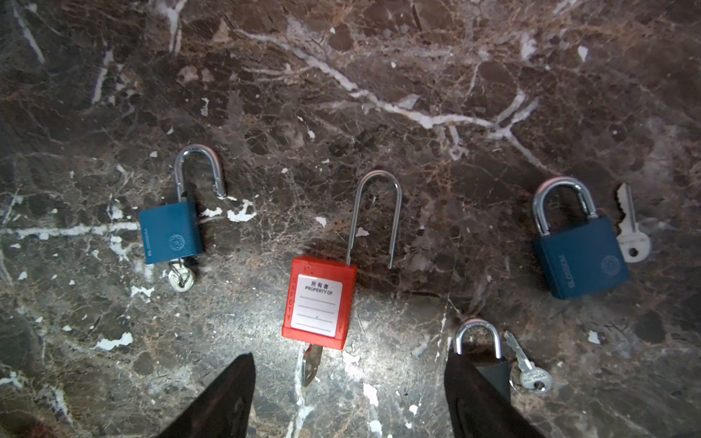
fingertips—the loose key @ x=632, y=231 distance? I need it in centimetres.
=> Roughly 17.9 centimetres.
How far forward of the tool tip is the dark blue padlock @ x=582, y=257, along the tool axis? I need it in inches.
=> Roughly 1.9 inches.
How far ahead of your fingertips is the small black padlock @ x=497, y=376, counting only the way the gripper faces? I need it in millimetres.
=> Roughly 27 millimetres.
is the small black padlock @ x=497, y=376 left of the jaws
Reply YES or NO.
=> NO.
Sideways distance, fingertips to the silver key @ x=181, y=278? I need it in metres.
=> Left by 0.113 metres.
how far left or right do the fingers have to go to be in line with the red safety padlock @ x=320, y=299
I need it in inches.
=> Left by 0.6 inches.
